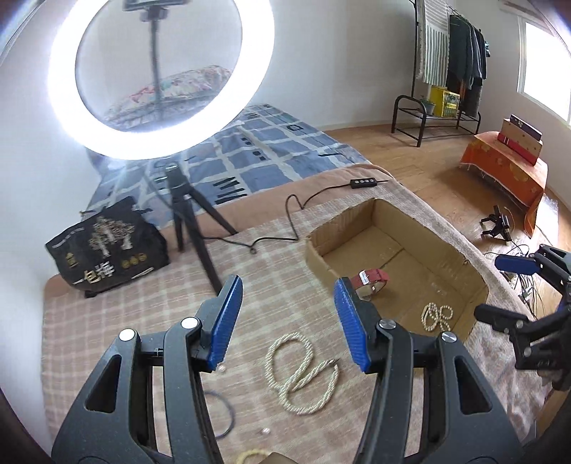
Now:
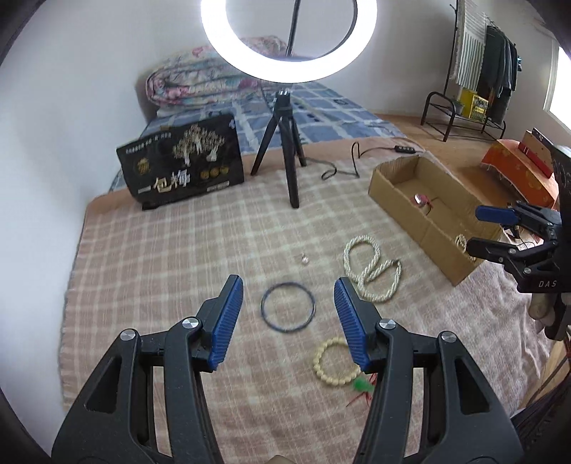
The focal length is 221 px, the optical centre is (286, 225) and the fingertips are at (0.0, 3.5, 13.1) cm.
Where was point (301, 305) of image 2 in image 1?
[220, 415]
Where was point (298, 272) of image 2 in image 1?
[216, 381]
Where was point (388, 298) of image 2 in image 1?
[318, 409]
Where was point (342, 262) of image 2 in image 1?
[264, 369]
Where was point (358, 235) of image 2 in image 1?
[285, 332]
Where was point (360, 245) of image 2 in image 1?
[289, 343]
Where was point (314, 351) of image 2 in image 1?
[235, 457]
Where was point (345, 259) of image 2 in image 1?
[267, 366]
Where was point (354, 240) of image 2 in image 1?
[280, 340]
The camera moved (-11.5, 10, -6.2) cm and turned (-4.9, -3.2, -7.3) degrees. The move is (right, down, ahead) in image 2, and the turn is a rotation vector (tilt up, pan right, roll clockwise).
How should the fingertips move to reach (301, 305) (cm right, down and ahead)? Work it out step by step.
Same point in image 1: (220, 415)
Lens distortion: too large to triangulate
Depth ≈ 26.6 cm
Right of the camera ≈ 1.8 cm
Down from the camera ≈ 10.2 cm
Offset = (right, down, depth) - fingertips = (1.8, 10.2, 26.6) - (0.0, 3.5, 13.1) = (1.8, 6.7, 13.5) cm
Between the fingers? no
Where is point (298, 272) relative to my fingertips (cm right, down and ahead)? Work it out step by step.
Same point in image 1: (216, 381)
Lens distortion: too large to triangulate
Depth ≈ 29.7 cm
Right of the camera ≈ 1.6 cm
Down from the camera ≈ 6.5 cm
Offset = (right, down, depth) - fingertips = (1.6, 6.5, 29.7) - (0.0, 3.5, 13.1) = (1.6, 3.0, 16.6) cm
Between the fingers? no
